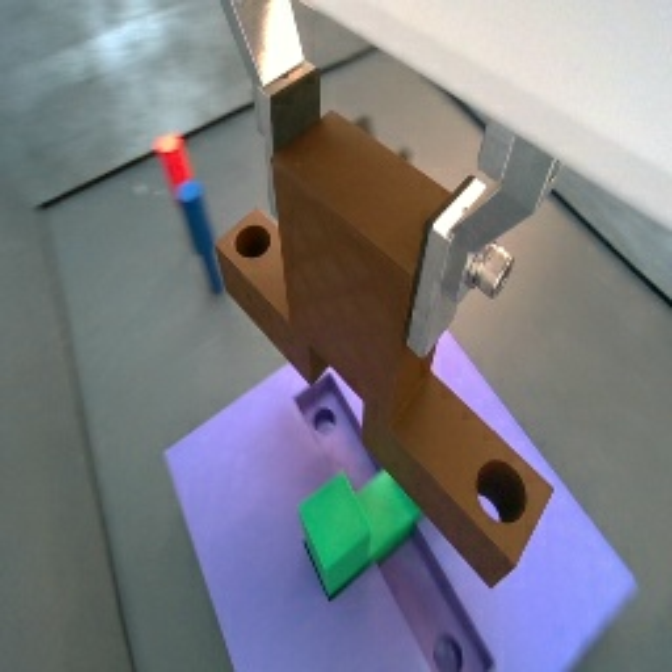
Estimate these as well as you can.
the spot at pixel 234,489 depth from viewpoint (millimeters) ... 290
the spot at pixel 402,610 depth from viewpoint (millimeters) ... 272
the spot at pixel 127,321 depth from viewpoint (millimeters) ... 429
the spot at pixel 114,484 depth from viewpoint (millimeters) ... 352
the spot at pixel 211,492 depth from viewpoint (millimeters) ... 289
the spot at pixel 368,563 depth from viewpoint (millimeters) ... 264
